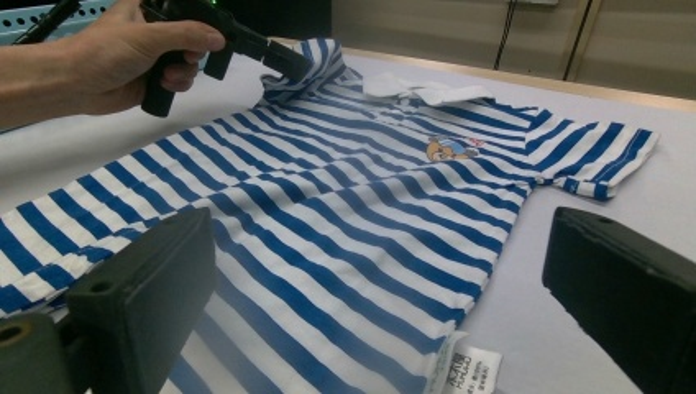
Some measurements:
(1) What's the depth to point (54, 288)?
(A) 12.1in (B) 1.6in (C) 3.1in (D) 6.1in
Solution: (D) 6.1in
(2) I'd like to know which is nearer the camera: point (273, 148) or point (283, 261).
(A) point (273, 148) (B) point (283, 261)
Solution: (B) point (283, 261)
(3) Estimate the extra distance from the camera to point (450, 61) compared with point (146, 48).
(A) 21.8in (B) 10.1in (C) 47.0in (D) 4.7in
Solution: (C) 47.0in
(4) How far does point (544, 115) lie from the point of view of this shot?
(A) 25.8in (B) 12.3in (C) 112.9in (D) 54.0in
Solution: (B) 12.3in
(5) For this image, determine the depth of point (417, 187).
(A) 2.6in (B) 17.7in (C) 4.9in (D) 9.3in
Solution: (D) 9.3in
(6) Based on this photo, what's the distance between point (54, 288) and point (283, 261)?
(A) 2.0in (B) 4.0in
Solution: (B) 4.0in
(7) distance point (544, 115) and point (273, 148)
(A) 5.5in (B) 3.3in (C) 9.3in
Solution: (C) 9.3in
